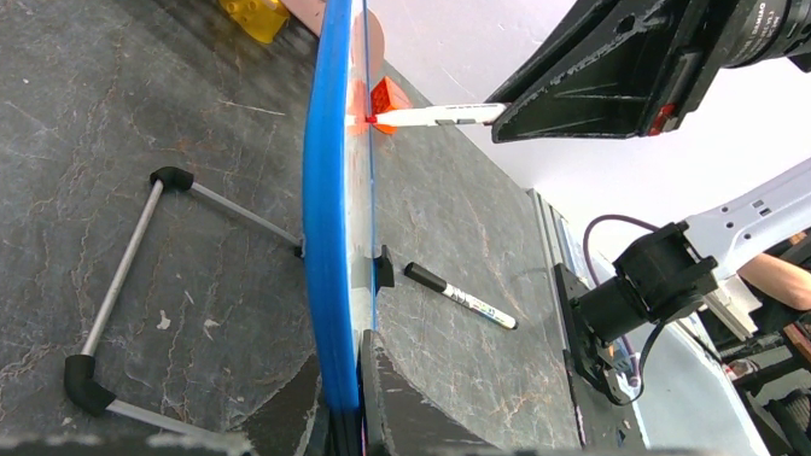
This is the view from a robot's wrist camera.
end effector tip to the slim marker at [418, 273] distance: 284 millimeters.
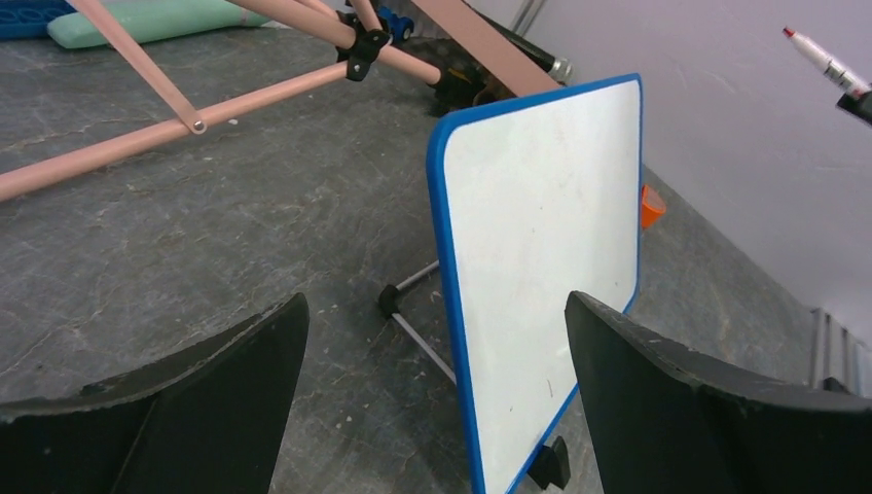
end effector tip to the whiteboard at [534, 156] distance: 115 millimeters.
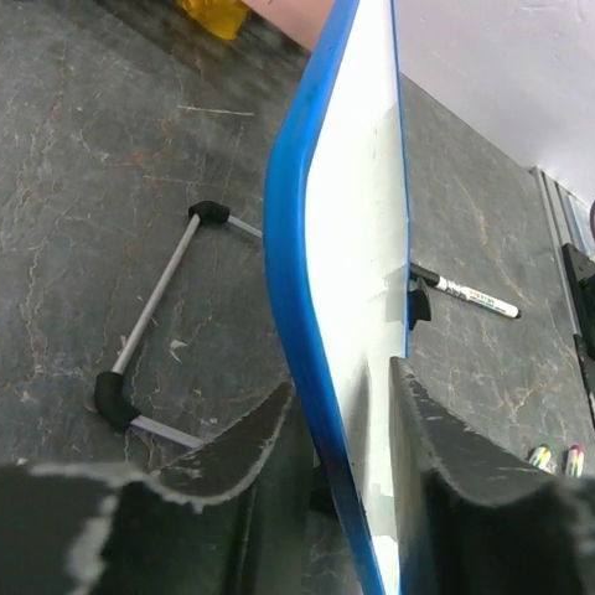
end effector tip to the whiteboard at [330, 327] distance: 57 millimeters.
